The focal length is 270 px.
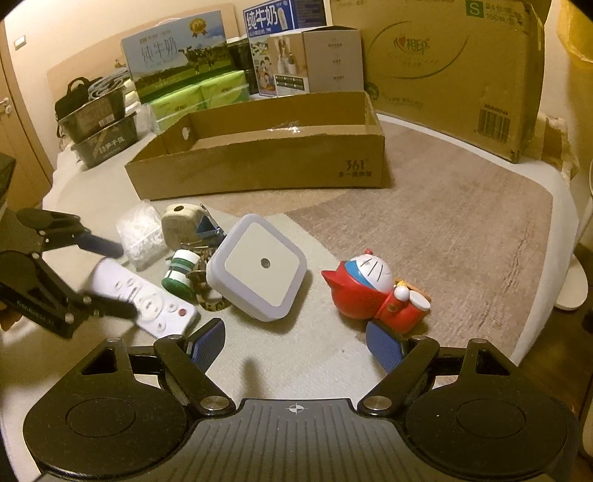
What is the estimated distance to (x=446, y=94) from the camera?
1.158 feet

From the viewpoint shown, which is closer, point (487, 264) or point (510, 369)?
point (510, 369)

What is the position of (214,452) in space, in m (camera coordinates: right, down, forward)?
(-0.015, 0.037, 0.041)

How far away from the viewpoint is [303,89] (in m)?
0.438

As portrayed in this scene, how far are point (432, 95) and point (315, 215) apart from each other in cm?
33.0

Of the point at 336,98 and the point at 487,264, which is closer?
the point at 487,264

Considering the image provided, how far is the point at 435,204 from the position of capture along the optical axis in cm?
27.7

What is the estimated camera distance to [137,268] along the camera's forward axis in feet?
0.875

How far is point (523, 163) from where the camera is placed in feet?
1.048

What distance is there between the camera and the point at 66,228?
20.4 cm

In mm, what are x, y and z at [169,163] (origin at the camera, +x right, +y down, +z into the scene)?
(-158, -116, 307)

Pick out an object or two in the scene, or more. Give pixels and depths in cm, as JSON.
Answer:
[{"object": "large cardboard carton", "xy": [452, 63], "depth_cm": 30.6}, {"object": "white square night light", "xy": [259, 267], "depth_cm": 19.3}, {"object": "open shallow cardboard box", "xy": [259, 163], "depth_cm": 29.9}]

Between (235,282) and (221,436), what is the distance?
0.441ft

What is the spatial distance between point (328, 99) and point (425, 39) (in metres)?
0.208

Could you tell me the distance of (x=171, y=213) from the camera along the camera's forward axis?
0.241m

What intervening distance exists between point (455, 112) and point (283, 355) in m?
0.448

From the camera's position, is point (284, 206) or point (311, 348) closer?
point (311, 348)

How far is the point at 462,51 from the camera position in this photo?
0.277 meters
